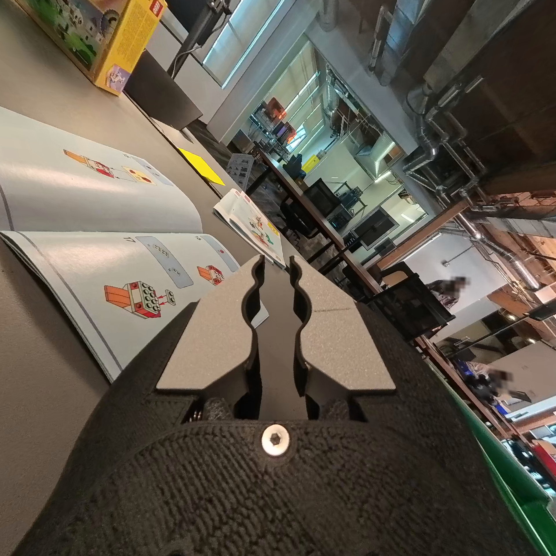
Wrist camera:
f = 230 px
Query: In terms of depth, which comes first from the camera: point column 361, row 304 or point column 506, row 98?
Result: Pretty sure it's point column 361, row 304.
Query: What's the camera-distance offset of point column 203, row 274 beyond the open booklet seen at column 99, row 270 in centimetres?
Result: Approximately 7.1 cm.
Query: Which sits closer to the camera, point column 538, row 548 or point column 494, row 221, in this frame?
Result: Pretty sure it's point column 538, row 548.
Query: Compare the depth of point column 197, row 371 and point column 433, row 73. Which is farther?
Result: Point column 433, row 73 is more distant.
